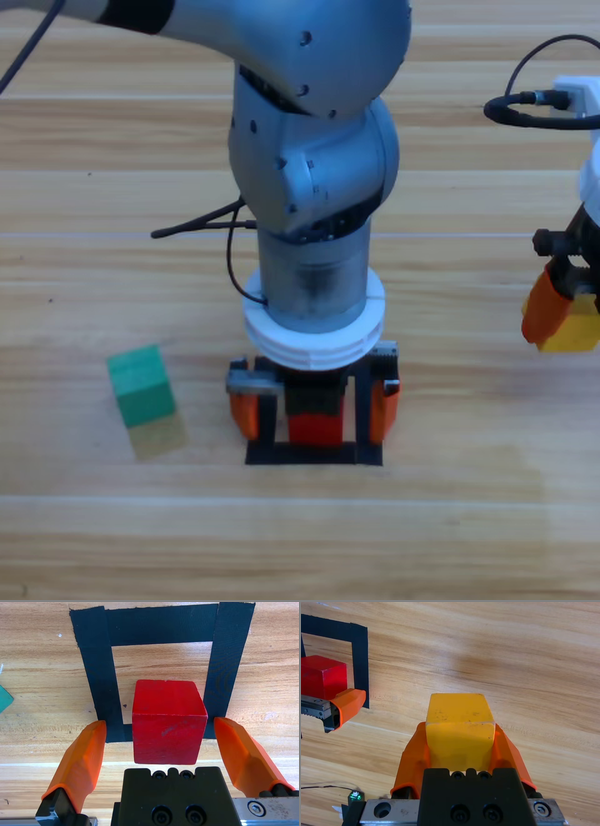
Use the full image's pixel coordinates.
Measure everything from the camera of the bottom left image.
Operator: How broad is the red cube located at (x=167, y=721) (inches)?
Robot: 1.5 inches or so.
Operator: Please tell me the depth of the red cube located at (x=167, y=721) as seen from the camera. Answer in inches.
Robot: Depth: 3.7 inches.
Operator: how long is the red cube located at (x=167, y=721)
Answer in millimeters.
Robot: Best guess, 55 millimeters.
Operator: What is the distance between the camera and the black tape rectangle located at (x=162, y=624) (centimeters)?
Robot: 10.6 centimeters, roughly.
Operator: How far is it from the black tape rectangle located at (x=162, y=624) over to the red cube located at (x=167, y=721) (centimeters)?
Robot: Approximately 5.7 centimeters.
